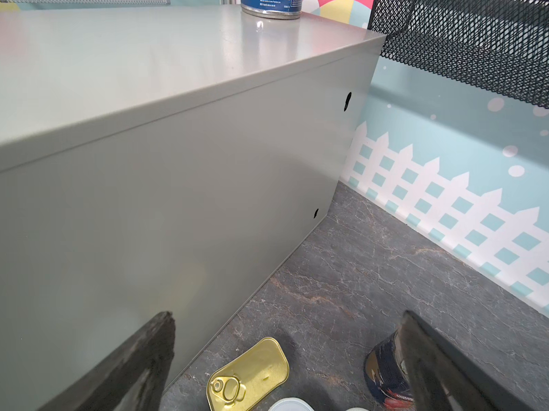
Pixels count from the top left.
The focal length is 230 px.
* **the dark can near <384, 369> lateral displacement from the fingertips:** 12.8 cm right
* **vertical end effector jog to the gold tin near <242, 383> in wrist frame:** 23.6 cm down
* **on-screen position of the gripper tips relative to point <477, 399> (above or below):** above
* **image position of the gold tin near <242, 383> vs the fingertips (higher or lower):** lower
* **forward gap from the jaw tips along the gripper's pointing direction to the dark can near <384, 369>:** 10.7 cm
